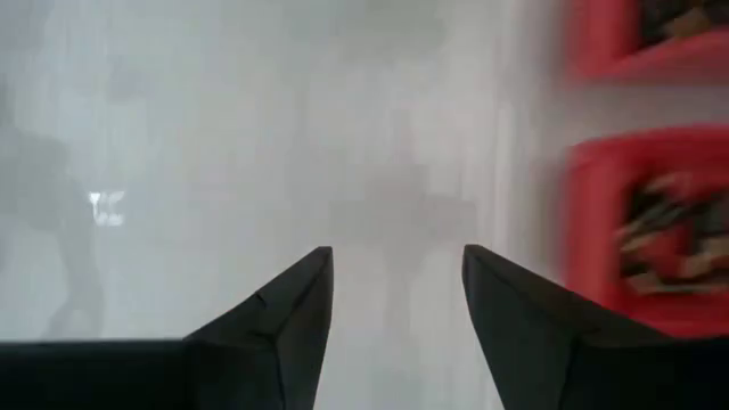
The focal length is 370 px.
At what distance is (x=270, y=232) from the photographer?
10.11 inches

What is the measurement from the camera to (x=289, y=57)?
0.252 meters

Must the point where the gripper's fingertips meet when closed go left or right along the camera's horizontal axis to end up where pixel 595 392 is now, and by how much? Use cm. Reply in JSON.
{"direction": "right", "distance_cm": 2.4}

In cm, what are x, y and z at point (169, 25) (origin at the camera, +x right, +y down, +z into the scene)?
(-13.7, -12.5, 25.9)

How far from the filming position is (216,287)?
261 mm

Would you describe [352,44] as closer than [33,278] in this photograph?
Yes

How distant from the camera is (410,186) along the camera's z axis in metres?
0.247

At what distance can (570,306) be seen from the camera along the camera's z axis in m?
0.068

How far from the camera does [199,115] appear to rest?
0.850 feet

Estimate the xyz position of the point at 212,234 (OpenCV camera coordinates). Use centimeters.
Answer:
(-10.6, 2.2, 26.1)

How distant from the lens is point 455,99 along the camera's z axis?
0.243 m

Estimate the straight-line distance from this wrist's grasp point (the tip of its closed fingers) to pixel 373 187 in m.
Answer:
0.143

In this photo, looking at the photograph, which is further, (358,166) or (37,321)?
(37,321)

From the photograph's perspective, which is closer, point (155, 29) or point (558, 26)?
point (558, 26)

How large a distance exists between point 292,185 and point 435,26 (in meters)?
0.142

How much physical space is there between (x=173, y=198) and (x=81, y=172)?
0.074m

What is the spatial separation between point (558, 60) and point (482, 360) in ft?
0.664

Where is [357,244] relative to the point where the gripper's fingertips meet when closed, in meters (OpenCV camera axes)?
(-0.015, 0.010, 0.142)

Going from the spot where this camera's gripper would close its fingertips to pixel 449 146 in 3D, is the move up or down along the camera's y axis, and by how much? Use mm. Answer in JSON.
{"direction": "up", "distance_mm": 56}

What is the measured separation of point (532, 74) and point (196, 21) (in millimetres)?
232

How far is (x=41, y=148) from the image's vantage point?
27.1 centimetres

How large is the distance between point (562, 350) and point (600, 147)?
0.155 metres

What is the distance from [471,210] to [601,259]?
7.9cm

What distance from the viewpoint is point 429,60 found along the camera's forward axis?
244 millimetres

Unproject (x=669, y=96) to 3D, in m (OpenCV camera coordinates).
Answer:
(0.193, -0.067, 0.231)
